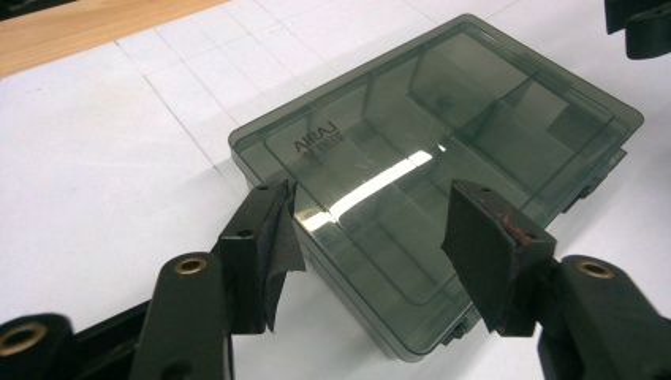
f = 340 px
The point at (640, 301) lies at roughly 58mm from the camera.
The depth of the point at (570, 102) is 204mm.
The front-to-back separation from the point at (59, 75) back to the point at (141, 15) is 70mm.
